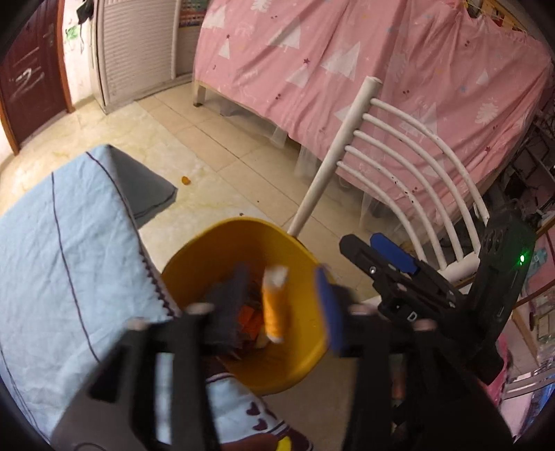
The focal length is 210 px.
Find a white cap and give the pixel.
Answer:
(278, 275)

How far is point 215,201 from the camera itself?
1086mm

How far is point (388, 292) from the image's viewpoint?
0.369 ft

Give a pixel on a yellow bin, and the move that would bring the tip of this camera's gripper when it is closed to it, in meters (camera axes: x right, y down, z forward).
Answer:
(298, 333), offset (0.032, 0.163, 0.202)

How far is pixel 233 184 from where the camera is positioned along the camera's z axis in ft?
3.874

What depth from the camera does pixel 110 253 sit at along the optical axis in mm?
128

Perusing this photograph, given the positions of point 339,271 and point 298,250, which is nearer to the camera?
point 298,250

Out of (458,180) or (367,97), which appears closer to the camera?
(367,97)

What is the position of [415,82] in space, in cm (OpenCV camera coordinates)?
(67.3, -68.2, 74.1)

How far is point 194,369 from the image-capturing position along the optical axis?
48 mm

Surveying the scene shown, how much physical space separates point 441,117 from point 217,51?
4.694 ft

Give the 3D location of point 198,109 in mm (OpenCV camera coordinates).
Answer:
(-683, -917, 1519)

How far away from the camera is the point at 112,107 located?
50.38 inches

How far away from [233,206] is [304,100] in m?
0.693

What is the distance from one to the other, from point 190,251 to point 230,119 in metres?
1.522

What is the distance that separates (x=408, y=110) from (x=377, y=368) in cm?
117.9

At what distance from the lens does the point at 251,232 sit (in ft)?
1.071

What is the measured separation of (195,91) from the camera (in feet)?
4.660

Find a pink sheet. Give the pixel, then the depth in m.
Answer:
(364, 69), 0.782 m

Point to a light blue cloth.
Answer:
[52, 250]

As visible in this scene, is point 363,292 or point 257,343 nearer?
point 257,343
